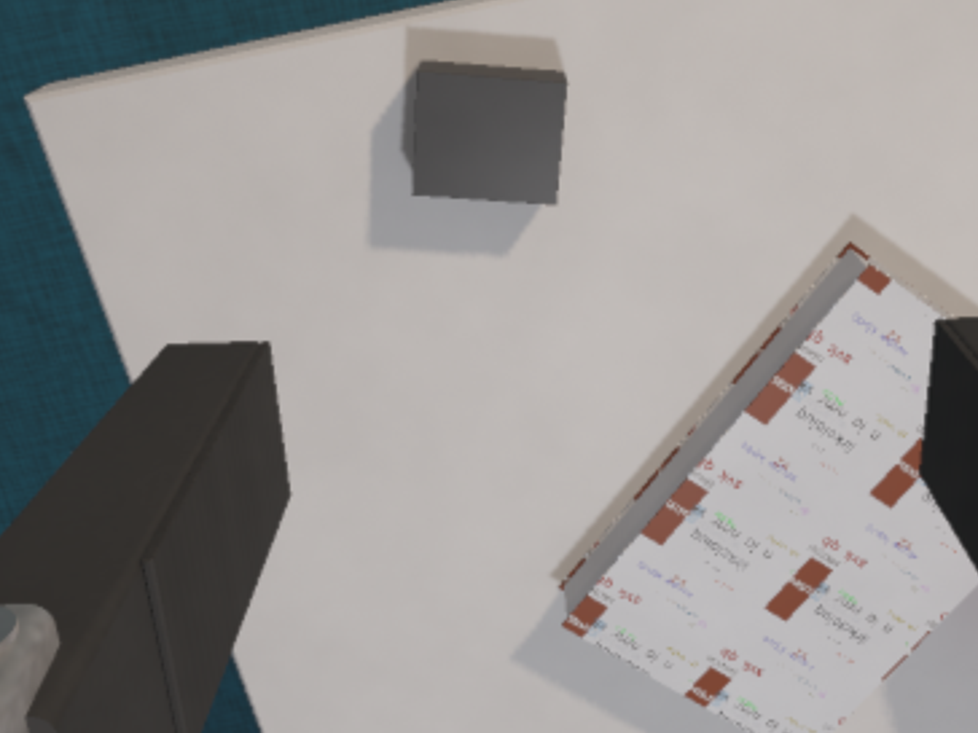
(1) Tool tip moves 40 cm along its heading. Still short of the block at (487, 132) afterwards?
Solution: no
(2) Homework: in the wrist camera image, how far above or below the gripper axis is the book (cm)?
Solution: 19.2 cm down
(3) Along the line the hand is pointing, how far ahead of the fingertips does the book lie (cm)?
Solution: 26.3 cm
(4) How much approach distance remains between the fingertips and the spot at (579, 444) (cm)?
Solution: 28.7 cm
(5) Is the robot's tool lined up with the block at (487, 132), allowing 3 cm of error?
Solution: no
